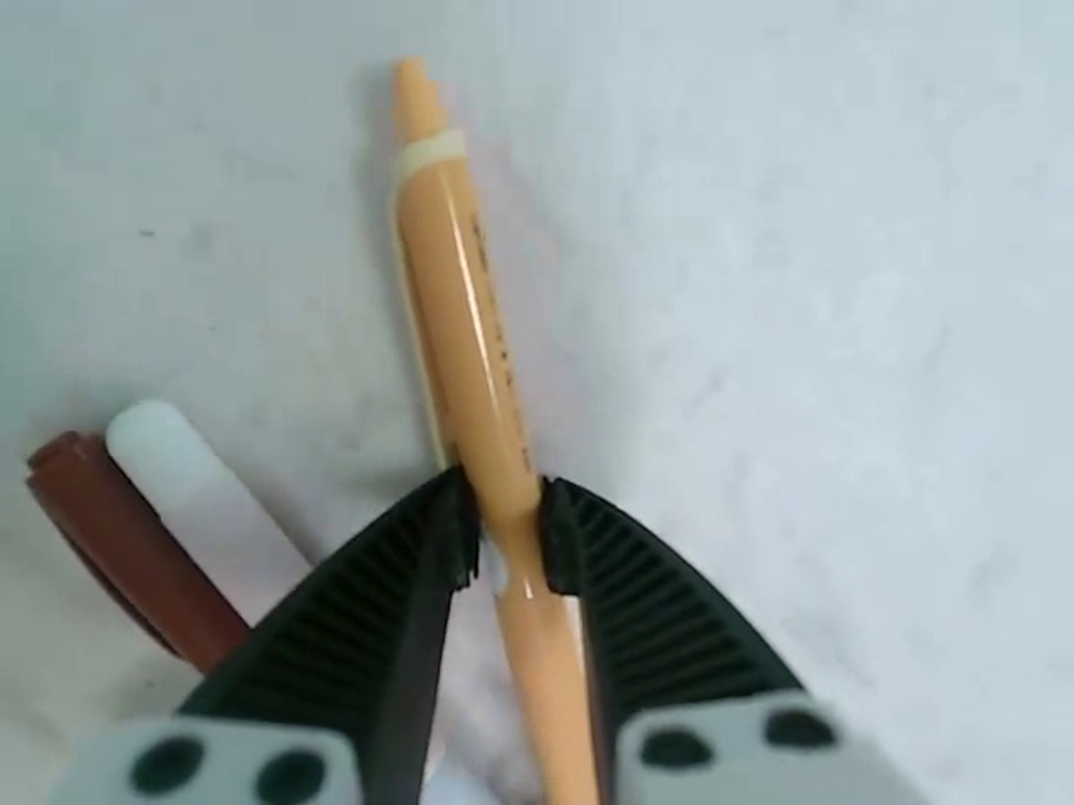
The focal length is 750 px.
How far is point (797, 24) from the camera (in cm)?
12.2
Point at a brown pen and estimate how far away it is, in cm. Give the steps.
Position in the image: (118, 545)
Endpoints: (97, 582), (166, 528)
Size in pixels = √((166 − 97)² + (582 − 528)²) = 88 px
Real size ≈ 1.5 cm
Depth = focal length × real size / size in pixels = 750 × 1.5 / 88 = 12.8 cm
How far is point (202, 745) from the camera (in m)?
0.072
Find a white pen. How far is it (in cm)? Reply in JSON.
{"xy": [195, 493], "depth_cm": 13.0}
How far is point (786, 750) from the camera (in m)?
0.076
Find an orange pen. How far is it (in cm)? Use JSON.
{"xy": [455, 304], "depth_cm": 12.3}
